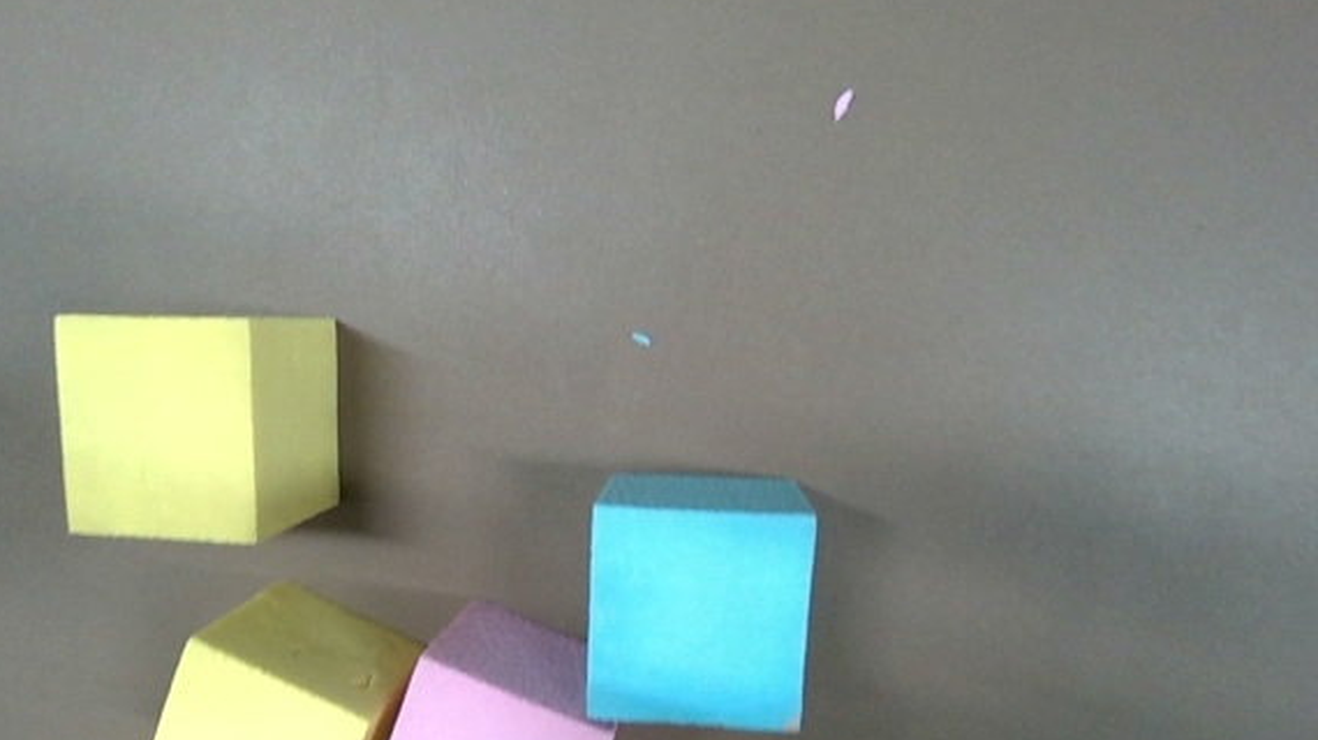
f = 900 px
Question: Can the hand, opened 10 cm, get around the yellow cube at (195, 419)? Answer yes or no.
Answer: Yes.

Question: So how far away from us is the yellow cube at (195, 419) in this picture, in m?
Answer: Around 0.250 m.

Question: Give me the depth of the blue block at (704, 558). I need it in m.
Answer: Around 0.239 m.

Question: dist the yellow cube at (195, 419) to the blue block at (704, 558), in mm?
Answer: Around 146 mm.

